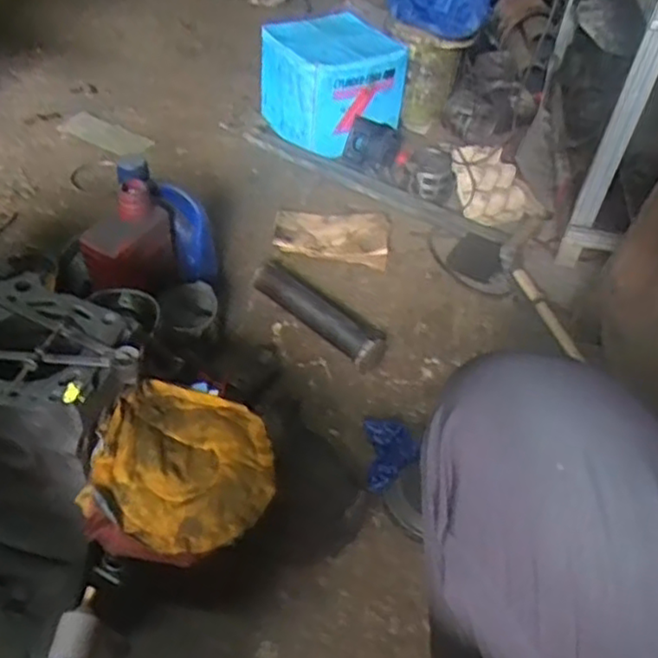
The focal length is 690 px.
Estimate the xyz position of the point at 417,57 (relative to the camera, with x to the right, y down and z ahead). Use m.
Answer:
(0.180, -0.550, 1.391)

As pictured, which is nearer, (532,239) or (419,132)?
(532,239)

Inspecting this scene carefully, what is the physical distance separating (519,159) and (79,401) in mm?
1061

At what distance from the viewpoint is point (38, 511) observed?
0.63m

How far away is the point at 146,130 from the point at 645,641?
138.0 centimetres

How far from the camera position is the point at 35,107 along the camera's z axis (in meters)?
1.40

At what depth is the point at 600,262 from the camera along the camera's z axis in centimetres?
113.3

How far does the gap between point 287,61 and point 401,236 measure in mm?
413

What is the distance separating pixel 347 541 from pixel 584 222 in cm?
63.8

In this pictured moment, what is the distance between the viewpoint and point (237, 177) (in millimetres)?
1325

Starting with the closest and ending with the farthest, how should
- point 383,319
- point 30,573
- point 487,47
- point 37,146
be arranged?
point 30,573, point 383,319, point 37,146, point 487,47

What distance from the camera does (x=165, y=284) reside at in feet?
3.01

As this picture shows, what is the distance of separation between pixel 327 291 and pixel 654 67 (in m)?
0.56

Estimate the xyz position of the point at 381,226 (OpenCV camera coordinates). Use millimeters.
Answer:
(90, -177, 1185)

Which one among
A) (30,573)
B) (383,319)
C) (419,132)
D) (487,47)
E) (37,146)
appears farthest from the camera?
(487,47)

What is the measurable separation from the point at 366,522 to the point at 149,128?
1.03 m

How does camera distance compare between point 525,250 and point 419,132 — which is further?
point 419,132

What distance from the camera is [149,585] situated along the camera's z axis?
2.341ft

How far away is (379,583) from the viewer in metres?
0.75

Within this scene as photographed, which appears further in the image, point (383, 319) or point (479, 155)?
point (479, 155)

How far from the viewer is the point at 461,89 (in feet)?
5.05

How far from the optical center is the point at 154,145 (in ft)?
4.44

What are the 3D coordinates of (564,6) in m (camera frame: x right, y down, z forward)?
(0.530, -0.727, 1.547)
